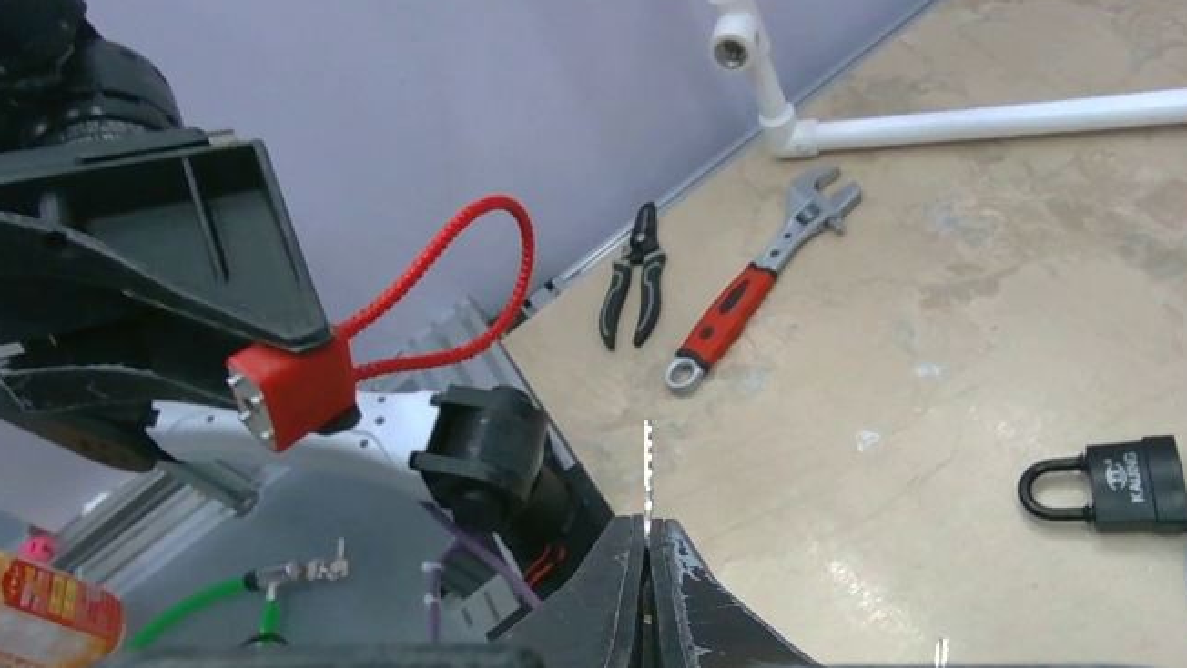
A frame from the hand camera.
Q: To move the black padlock toward the frame edge it is already nearest, should the wrist yaw right or left?
a: left b: right
A: a
Q: In an upside-down mirrored copy of this picture, flipped only top to bottom, which half holds the black padlock: right or left?
a: left b: right
A: b
